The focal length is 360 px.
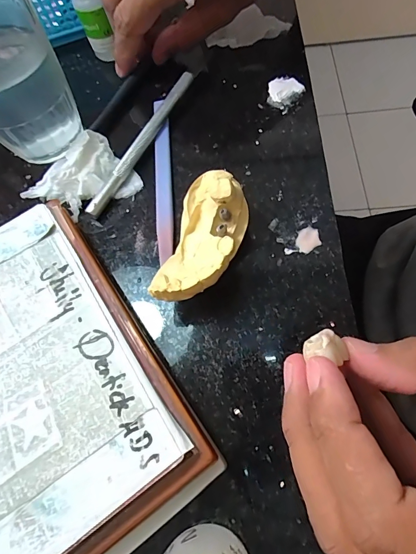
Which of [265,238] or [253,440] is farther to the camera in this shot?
[265,238]

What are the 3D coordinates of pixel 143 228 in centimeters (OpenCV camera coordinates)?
(-3.5, -2.8, 20.7)

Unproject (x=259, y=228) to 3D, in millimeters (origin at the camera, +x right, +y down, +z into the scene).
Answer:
(28, -27, 194)

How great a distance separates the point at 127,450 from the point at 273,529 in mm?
62

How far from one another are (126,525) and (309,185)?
0.573 feet

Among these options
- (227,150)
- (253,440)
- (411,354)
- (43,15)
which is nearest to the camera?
(411,354)

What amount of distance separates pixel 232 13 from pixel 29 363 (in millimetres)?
234

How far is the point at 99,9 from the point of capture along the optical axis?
0.238 m

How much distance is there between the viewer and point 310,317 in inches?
6.71

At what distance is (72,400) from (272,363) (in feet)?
0.272

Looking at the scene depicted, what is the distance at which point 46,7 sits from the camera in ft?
0.875

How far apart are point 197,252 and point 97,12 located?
19.0cm

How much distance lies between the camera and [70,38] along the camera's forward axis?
0.288m

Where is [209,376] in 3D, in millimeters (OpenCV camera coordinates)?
(2, 44, 167)

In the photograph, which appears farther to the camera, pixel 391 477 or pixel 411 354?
pixel 411 354

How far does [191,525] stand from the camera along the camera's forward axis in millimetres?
145

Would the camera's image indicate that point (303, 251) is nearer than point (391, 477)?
No

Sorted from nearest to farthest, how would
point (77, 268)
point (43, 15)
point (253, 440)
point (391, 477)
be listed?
point (391, 477), point (253, 440), point (77, 268), point (43, 15)

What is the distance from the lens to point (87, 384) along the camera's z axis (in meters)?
0.151

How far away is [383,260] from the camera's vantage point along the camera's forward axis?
0.425 metres

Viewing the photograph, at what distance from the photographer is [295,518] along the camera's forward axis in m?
0.140

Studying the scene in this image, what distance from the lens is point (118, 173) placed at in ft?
0.706

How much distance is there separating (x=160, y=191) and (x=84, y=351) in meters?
0.102
